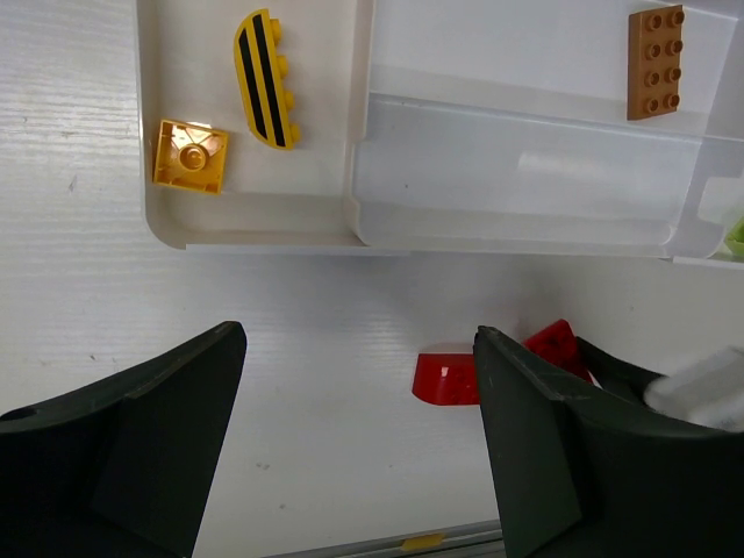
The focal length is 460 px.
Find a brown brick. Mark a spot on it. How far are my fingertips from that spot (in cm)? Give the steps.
Where the fingertips would meet: pixel (353, 334), depth ≈ 14.9 cm
Brown brick: pixel (655, 63), depth ≈ 28.9 cm
Ahead = object depth - fingertip depth = 28.9 - 14.9 = 14.0 cm
Right of the fingertips ≈ 18.7 cm
Down from the fingertips ≈ -15.7 cm
Straight-line distance = √(ahead² + right² + down²) = √(14.0² + 18.7² + (-15.7)²) = 28.1 cm
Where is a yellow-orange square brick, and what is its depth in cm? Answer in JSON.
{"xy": [191, 155], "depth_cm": 22.9}
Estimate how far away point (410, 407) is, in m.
0.34
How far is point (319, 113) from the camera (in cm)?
25.6
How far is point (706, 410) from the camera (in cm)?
14.8
